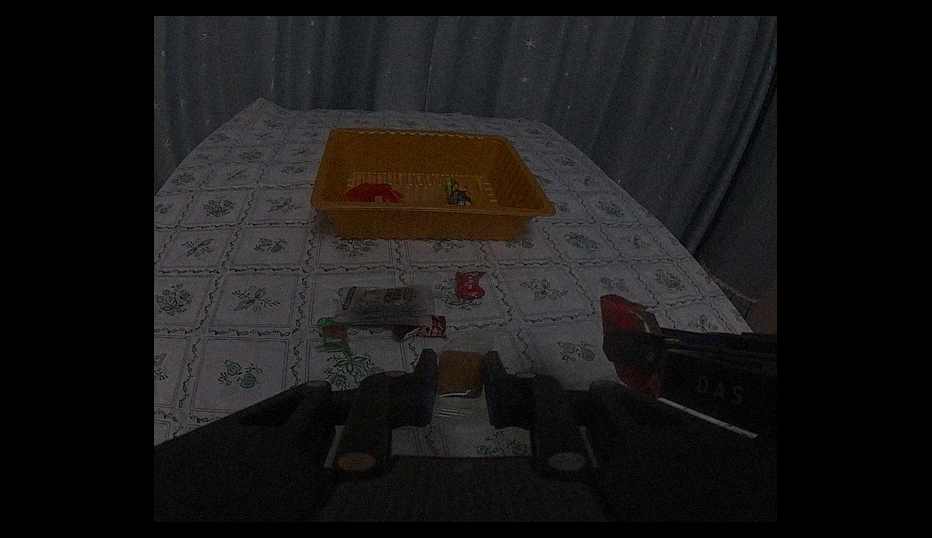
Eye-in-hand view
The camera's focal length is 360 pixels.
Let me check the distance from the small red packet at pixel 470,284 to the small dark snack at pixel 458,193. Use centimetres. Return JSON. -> {"answer_cm": 16.0}
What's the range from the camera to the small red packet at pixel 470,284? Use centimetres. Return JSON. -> {"answer_cm": 36.1}
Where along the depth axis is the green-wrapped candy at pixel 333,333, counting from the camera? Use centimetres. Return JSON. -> {"answer_cm": 28.8}
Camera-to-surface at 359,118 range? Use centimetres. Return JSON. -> {"answer_cm": 73.1}
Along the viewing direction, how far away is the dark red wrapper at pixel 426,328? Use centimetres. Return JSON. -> {"answer_cm": 30.7}
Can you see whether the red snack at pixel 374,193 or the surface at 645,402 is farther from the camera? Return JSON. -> {"answer": "red snack at pixel 374,193"}
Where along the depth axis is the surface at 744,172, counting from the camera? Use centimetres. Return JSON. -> {"answer_cm": 104.5}
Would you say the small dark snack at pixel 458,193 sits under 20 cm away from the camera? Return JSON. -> {"answer": false}
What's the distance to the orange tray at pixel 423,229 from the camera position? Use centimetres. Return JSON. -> {"answer_cm": 41.0}
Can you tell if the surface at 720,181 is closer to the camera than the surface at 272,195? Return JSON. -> {"answer": false}
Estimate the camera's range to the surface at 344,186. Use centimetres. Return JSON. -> {"answer_cm": 47.0}
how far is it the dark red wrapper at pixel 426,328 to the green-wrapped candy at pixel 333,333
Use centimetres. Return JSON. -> {"answer_cm": 8.1}
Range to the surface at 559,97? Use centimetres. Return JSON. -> {"answer_cm": 95.6}
